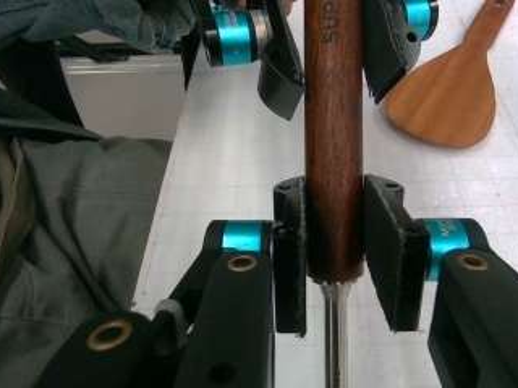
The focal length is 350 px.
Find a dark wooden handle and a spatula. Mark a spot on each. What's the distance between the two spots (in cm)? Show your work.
Dark wooden handle: at (331, 15), depth ~ 9.7 cm
Spatula: at (441, 101), depth ~ 25.9 cm
Gap in the image plane ~ 9.7 cm
Depth gap = 25.9 - 9.7 = 16.2 cm
Total distance = sqrt(gap in the image plane**2 + depth gap**2) = sqrt(9.7**2 + 16.2**2) = 18.9 cm
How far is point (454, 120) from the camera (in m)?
0.25
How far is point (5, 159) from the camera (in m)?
0.31
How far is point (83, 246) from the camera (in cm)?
29.1
